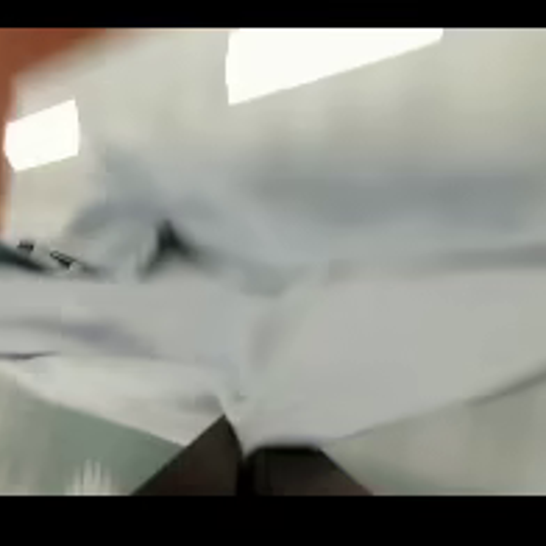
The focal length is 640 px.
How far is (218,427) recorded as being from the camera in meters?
0.17

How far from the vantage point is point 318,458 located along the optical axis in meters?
0.15

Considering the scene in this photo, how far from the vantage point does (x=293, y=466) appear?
0.14 metres

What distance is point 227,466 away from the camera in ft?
0.48

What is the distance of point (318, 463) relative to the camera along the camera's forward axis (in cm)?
14.7
